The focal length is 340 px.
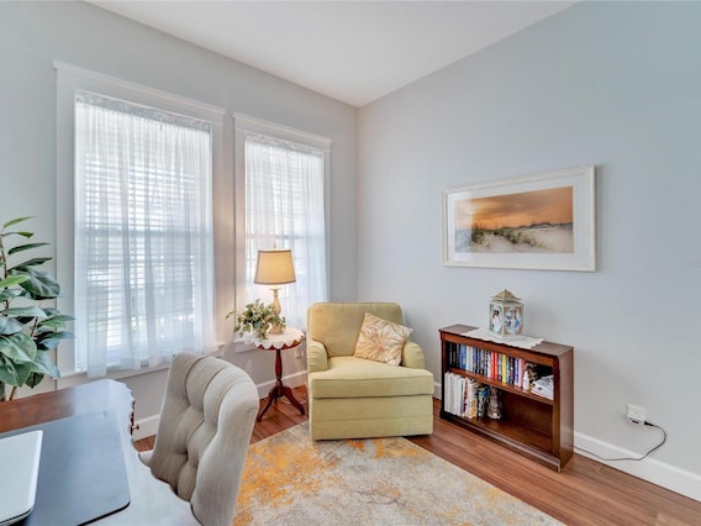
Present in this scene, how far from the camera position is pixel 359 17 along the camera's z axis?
227 cm

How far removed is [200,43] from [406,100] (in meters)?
1.82

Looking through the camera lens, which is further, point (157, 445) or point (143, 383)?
point (143, 383)

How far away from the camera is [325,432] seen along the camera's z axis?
2.27 m

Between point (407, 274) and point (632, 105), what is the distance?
6.30ft

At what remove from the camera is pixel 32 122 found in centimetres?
187

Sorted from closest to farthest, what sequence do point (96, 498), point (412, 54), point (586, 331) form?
point (96, 498) < point (586, 331) < point (412, 54)

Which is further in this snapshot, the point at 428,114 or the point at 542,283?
the point at 428,114

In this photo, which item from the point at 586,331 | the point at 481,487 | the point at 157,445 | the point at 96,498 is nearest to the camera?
the point at 96,498

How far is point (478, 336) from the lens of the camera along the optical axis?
8.01ft

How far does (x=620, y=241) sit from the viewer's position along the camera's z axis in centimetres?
212

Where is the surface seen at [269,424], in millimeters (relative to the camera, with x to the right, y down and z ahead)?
(-619, 1221, 2523)

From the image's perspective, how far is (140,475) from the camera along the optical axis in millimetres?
825

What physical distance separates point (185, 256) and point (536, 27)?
2965mm

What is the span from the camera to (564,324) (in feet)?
7.68

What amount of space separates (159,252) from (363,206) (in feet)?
6.81

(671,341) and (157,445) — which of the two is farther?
(671,341)

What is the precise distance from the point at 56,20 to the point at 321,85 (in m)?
1.95

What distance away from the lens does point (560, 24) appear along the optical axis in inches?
90.7

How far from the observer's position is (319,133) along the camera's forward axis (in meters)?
3.32

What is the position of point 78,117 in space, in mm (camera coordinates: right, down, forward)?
(-1693, -900, 2004)

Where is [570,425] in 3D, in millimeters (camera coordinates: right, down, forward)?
(1411, 1046, 2249)

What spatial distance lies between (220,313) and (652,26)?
131 inches
